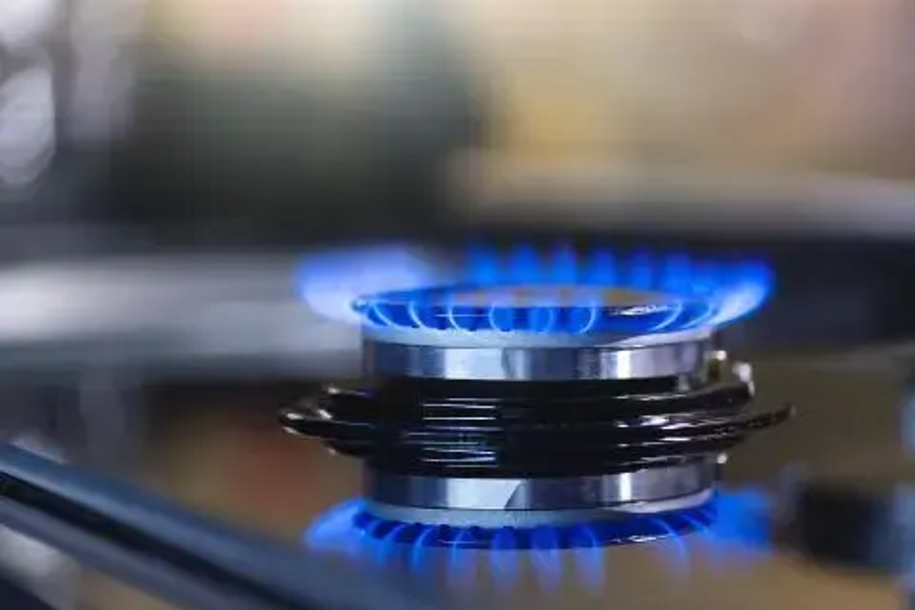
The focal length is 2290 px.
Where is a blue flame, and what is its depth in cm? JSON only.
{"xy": [528, 265], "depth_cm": 47.9}
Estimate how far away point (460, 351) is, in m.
0.399
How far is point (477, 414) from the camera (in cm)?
39.6
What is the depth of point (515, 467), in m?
0.385
